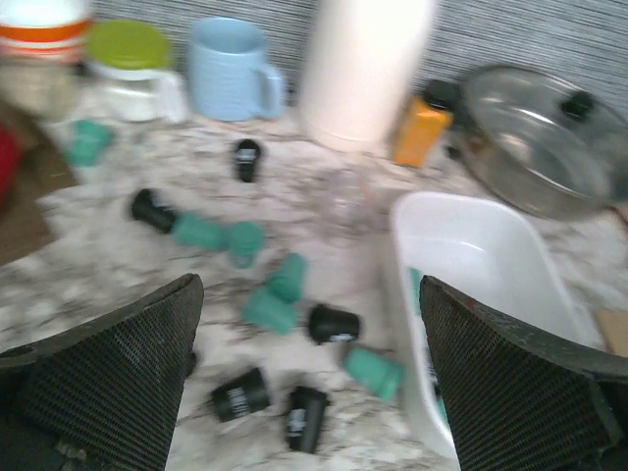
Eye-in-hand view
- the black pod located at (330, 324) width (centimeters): 2.7
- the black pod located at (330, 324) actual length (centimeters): 4.5
